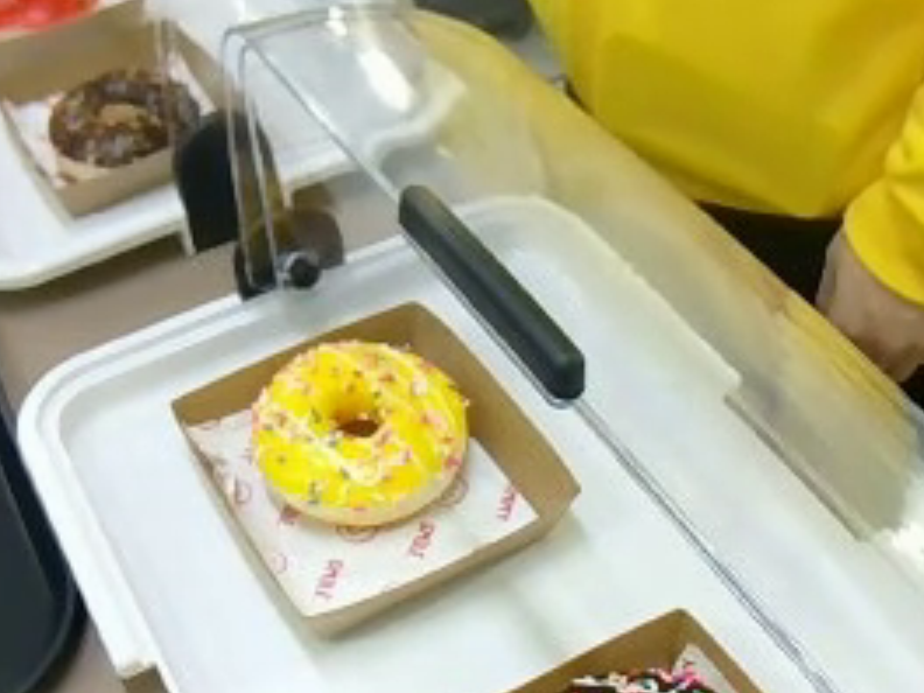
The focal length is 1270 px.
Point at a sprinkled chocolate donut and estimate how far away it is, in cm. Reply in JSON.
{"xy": [127, 117], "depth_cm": 73.9}
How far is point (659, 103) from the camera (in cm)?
66.1
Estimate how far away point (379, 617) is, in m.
0.514
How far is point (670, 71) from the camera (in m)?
0.624
